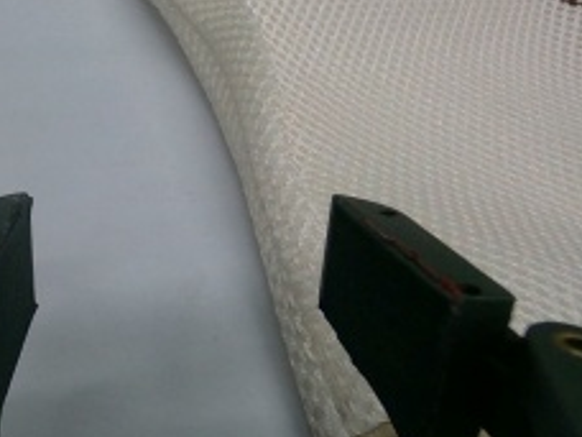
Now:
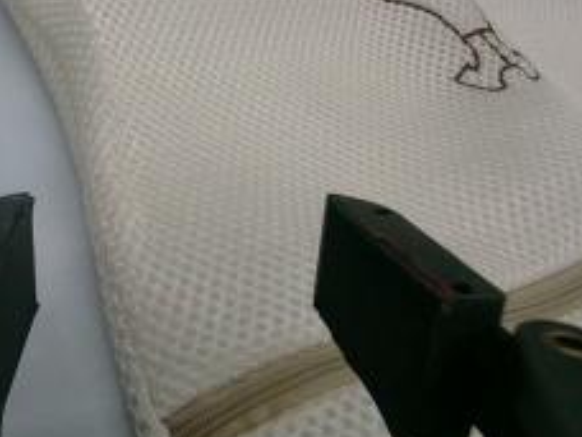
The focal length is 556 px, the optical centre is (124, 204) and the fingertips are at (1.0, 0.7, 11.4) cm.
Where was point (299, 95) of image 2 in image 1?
[475, 100]
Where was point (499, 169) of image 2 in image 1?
out of view
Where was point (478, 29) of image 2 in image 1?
out of view
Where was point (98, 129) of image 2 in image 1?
[267, 120]
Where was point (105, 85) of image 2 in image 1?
[273, 77]
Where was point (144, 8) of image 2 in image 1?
[303, 7]
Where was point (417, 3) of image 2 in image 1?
out of view
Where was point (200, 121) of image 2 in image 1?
[368, 121]
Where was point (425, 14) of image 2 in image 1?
out of view
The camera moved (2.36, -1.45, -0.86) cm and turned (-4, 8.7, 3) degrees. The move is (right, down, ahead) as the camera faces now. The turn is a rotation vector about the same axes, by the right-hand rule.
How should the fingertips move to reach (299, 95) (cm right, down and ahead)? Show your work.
In image 1: (475, 100)
Lens distortion: small
Corrected for the turn = (475, 100) rotated by (4, -8.7, -3) degrees = (365, 54)
Shift in x = 365 − 299 = 66 px
Pixels from centre = 365 − 124 = 241 px
Depth = (focal length × move right − pixels from centre × move ahead) ÷ shift = (556 × 2.36 − 241 × (-0.86)) ÷ 66 = (1312.16 − (-207.26)) ÷ 66 = 1519.42 ÷ 66 = 23.0 cm
Right of the camera = (x − centre x) × depth ÷ focal length = (299 − 124) × 23.0 ÷ 556 = 7.2 cm
Down from the camera = (y − centre y) × depth ÷ focal length = (95 − 204) × 23.0 ÷ 556 = -4.5 cm
From the fingertips = (right, down, depth) − fingertips = (7.2, -4.5, 23.0) − (1.0, 0.7, 11.4) = (6.2, -5.2, 11.6) cm
Would closing now pinch that exact spot? no
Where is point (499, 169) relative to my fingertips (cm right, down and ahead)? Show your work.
In image 1: out of view, so can't triangulate
Depth ≈ 20.7 cm
Right of the camera = (x − centre x) × depth ÷ focal length = (499 − 124) × 20.7 ÷ 556 = 14.0 cm
Down from the camera = (y − centre y) × depth ÷ focal length = (169 − 204) × 20.7 ÷ 556 = -1.3 cm
From the fingertips = (right, down, depth) − fingertips = (14.0, -1.3, 20.7) − (1.0, 0.7, 11.4) = (13.0, -2.0, 9.3) cm
Would closing now pinch that exact spot? no
